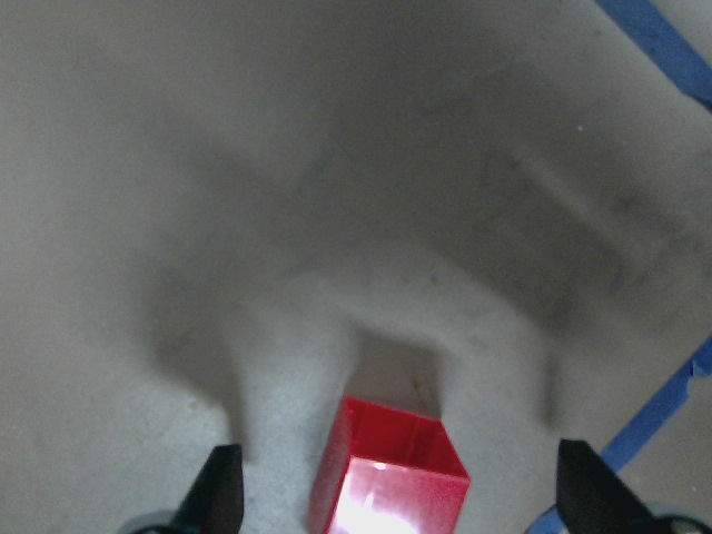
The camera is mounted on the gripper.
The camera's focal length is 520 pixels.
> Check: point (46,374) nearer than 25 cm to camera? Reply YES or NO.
YES
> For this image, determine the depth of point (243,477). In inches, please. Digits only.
6
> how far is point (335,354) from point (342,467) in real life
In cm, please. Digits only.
3
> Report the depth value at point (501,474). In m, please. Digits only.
0.16
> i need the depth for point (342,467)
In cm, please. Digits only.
12
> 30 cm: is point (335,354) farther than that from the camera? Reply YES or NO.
NO
